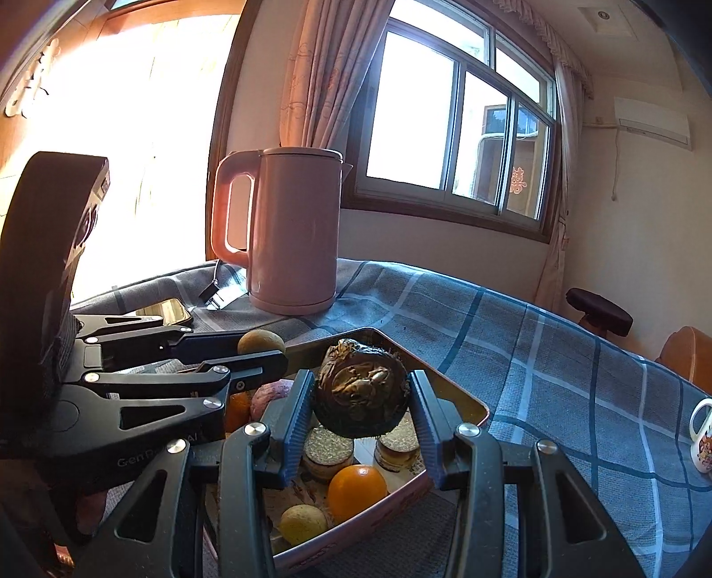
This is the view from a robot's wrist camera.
> If someone claimed the pink kettle is smaller than the dark wrinkled fruit seen at (362, 392), would they be in error?
yes
> If you crop this photo a little at a time from the bottom edge, which of the dark wrinkled fruit seen at (362, 392) or the pink kettle gets cut off first?
the dark wrinkled fruit
> If the camera may only move in a straight line, which of the dark wrinkled fruit seen at (362, 392) or the pink kettle is the longer trip to bump?
the pink kettle
> If you wanted to hide one of these under the other, which would go on top, the dark wrinkled fruit seen at (362, 392) or the pink kettle?
the pink kettle
> For the tan round fruit seen at (258, 340) and the pink kettle to be equally far from the camera by moving only the tan round fruit seen at (258, 340), should the tan round fruit seen at (258, 340) go toward the camera or away from the camera?
away from the camera
